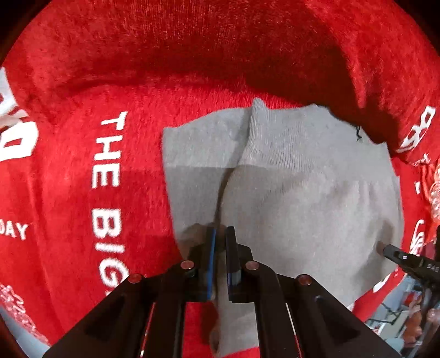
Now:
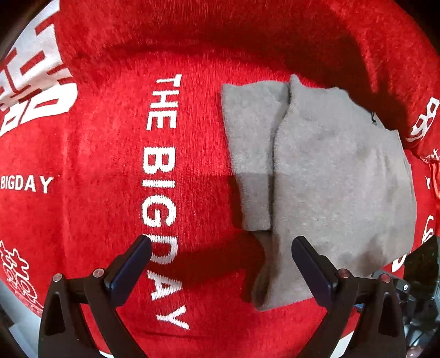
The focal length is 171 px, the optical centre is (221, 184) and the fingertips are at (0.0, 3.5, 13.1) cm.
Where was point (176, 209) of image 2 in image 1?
[128, 272]
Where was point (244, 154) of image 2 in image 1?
[187, 221]
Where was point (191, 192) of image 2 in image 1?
[139, 257]
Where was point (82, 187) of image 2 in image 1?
[50, 241]
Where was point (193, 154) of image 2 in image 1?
[136, 217]
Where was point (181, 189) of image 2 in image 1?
[130, 254]
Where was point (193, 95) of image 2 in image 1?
[136, 141]
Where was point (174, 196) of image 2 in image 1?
[124, 260]
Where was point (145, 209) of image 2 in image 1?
[102, 271]
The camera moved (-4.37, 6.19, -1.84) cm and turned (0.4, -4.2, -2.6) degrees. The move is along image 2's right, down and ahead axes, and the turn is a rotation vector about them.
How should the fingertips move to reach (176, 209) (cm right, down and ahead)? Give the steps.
In image 1: (128, 272)
Lens distortion: too large to triangulate
Depth by eye ~ 16.2 cm
Right of the camera = (x - centre x) * depth / focal length = (176 - 221) * 16.2 / 171 = -4.3 cm
Down from the camera = (y - centre y) * depth / focal length = (209 - 184) * 16.2 / 171 = 2.4 cm
From the fingertips = (right, down, depth) - fingertips = (-4.3, 2.4, 16.2) - (0.0, 3.5, 13.1) = (-4.3, -1.1, 3.1) cm
If I closed now, would that point be between the fingertips? no
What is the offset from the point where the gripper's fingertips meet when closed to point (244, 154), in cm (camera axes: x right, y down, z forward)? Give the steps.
In image 1: (187, 221)
Lens distortion: small
With the camera's turn undone = (187, 221) rotated by (-0.4, 4.2, 2.6) degrees = (198, 221)
Shift in y = 221 - 154 = 67 px
Pixels from centre = 221 - 184 = 37 px
Depth = (focal length * move down - pixels from centre * move ahead) / shift = (171 * 6.19 - 37 * (-1.84)) / 67 = (1058.49 - (-68.08)) / 67 = 1126.57 / 67 = 16.8 cm
Right of the camera = (x - centre x) * depth / focal length = (244 - 221) * 16.8 / 171 = 2.3 cm
Down from the camera = (y - centre y) * depth / focal length = (154 - 184) * 16.8 / 171 = -2.9 cm
From the fingertips = (right, down, depth) - fingertips = (2.3, -2.9, 16.8) - (0.0, 3.5, 13.1) = (2.3, -6.4, 3.7) cm
If I closed now, would that point be between the fingertips? no
